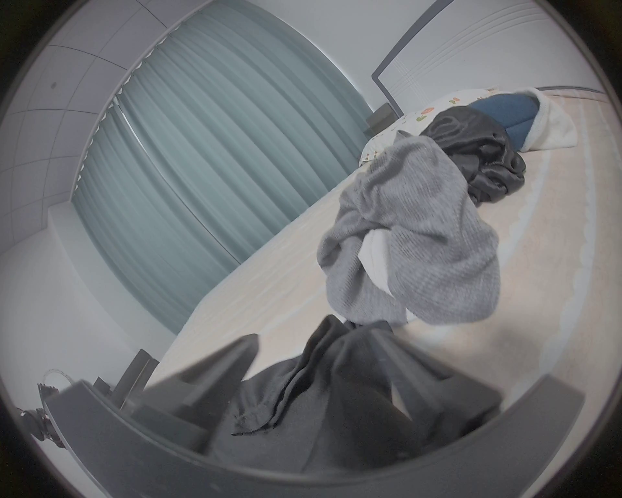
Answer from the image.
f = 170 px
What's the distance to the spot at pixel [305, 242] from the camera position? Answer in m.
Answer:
0.486 metres
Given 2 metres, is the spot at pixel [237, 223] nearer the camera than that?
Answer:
Yes
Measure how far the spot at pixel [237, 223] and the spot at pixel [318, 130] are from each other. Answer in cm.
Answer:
99.4 centimetres
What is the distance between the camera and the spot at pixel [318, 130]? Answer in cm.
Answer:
113.8 centimetres
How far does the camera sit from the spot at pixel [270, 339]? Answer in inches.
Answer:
8.9 inches
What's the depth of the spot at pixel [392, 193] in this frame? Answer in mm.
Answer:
139 millimetres
